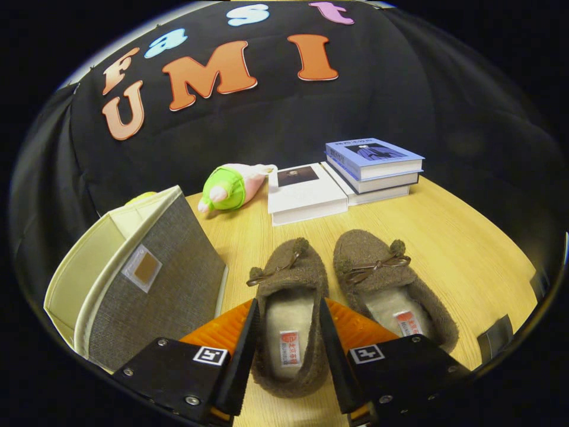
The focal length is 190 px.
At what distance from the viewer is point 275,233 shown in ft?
1.208

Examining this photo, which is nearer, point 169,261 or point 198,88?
point 169,261

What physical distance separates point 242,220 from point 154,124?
2.084 ft

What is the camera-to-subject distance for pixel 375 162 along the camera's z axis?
33.4 centimetres

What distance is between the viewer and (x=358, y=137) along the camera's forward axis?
0.699m

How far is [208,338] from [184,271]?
0.124 m

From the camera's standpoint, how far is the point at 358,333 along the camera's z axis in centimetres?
7.9

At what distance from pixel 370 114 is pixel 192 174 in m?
0.783

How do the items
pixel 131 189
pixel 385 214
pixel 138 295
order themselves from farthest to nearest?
pixel 131 189, pixel 385 214, pixel 138 295

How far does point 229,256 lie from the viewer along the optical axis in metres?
0.330

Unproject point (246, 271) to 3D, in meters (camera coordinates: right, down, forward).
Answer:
(-0.060, 0.104, 0.290)

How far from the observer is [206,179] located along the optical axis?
29.38 inches

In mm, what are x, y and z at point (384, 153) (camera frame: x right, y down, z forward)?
(220, -154, 371)

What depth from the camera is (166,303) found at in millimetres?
134

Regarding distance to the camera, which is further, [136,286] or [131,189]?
[131,189]

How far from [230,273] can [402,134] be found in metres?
0.852

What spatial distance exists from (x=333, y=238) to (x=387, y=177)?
0.178 metres

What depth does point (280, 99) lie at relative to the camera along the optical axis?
60.0 cm

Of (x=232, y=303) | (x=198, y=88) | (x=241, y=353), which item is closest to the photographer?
(x=241, y=353)

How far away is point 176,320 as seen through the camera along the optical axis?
0.135 meters

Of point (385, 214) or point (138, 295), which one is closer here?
point (138, 295)

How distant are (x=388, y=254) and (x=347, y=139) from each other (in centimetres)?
66.7

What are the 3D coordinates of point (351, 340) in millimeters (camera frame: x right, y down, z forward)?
(34, 73, 74)
